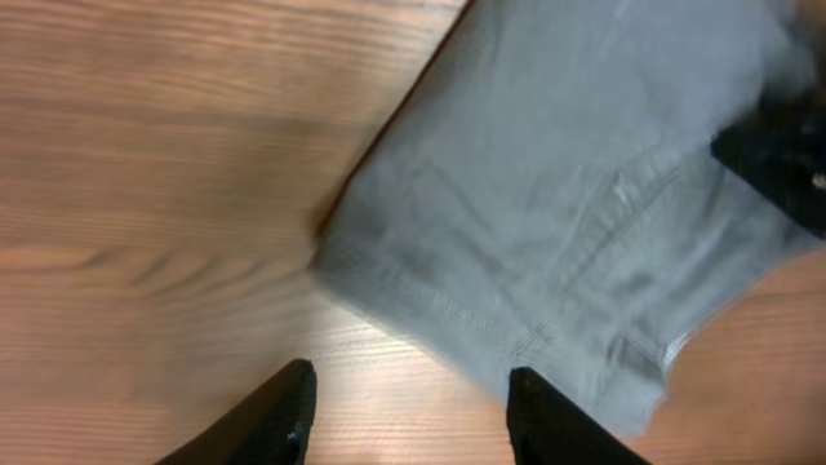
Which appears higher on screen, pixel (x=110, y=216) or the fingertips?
pixel (x=110, y=216)
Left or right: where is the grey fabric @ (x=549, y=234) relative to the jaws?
right
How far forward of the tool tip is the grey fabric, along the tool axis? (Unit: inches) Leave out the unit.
7.2
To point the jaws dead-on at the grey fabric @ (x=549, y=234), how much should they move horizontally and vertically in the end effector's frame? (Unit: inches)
right: 3.6, then down: 2.1
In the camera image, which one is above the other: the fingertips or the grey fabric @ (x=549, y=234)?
the grey fabric @ (x=549, y=234)
